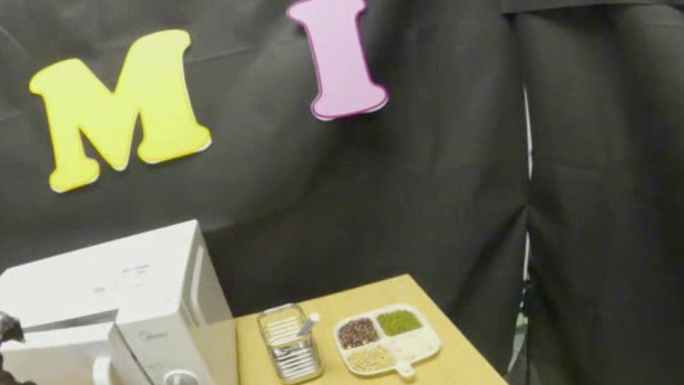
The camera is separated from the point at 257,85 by 78.8 cm.
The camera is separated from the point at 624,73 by 58.8 cm.
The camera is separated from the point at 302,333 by 56.5 cm.
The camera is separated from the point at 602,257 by 74.4 cm.
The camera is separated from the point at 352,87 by 82.2 cm.
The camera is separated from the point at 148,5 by 70.2 cm.
